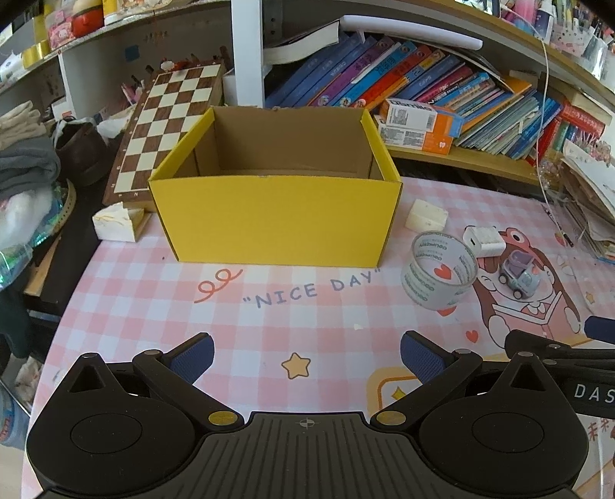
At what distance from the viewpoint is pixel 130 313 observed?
0.888 feet

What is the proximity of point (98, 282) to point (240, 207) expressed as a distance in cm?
21.9

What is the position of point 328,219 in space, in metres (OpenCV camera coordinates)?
(0.020, -0.043, 0.271)

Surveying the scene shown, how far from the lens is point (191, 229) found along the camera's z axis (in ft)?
0.923

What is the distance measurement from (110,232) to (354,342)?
348 millimetres

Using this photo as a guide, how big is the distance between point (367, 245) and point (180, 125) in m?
0.322

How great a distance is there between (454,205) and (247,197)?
343 millimetres

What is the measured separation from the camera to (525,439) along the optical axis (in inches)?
1.60

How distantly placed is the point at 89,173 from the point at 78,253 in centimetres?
13.6

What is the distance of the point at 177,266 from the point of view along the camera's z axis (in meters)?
0.317

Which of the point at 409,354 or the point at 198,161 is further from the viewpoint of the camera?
the point at 198,161

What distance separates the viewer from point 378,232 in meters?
0.284

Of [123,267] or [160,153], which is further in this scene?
[160,153]

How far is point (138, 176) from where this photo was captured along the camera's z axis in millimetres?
345

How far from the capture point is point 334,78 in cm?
42.1

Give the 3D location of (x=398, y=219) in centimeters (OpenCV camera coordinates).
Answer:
(12.7, -6.4, 38.8)

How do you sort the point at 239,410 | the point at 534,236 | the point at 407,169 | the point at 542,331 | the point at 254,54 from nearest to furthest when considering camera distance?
the point at 239,410 < the point at 542,331 < the point at 254,54 < the point at 534,236 < the point at 407,169

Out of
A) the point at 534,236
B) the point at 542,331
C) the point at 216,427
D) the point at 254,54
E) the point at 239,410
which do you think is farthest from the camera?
the point at 534,236

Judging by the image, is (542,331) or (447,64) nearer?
(542,331)

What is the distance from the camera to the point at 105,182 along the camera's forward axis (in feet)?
1.172

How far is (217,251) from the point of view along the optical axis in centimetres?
30.8

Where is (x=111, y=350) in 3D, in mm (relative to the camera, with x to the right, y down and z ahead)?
(-206, 90, 239)

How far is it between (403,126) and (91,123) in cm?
51.1
